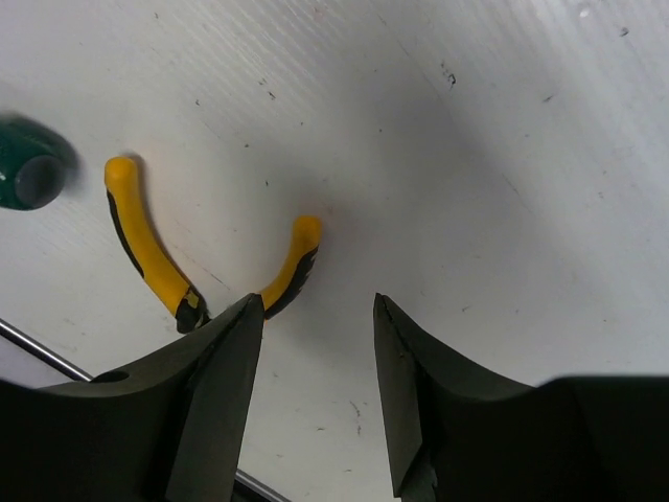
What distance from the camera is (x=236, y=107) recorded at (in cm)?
15.1

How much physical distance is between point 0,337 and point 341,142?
27.7 centimetres

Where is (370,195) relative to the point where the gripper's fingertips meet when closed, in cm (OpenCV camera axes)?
(2.0, -4.1, 1.2)

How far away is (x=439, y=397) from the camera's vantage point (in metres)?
0.061

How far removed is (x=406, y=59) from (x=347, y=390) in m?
0.178

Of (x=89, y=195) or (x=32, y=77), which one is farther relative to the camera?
(x=89, y=195)

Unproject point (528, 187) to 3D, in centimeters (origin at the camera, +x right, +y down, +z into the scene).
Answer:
(7.0, -2.5, 14.7)

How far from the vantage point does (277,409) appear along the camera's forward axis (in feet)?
0.868

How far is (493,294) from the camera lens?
177 mm

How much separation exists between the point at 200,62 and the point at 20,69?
0.077 metres

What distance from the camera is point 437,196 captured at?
156mm

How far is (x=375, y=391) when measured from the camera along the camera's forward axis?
0.766 ft

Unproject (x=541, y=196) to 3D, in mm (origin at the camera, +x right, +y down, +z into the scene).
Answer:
(75, -22, 148)

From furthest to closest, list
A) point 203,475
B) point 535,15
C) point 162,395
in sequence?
point 535,15, point 203,475, point 162,395

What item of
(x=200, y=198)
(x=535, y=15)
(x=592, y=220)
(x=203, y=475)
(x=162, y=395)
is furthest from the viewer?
(x=200, y=198)

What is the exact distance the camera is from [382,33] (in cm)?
12.7

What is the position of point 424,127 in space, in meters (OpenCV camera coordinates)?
(0.031, -0.045, 0.142)

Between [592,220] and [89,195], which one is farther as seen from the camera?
[89,195]

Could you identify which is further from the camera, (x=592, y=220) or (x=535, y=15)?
(x=592, y=220)

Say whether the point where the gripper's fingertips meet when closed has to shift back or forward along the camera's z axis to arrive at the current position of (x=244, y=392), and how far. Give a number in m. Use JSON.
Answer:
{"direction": "back", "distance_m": 0.029}

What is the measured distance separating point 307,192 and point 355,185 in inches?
0.79

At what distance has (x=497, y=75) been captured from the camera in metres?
0.128

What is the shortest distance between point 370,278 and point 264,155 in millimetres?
71

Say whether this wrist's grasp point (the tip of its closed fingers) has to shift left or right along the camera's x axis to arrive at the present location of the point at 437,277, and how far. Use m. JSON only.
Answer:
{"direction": "right", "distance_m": 0.051}

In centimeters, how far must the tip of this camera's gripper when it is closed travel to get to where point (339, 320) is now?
5.9

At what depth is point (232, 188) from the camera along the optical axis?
6.77 inches
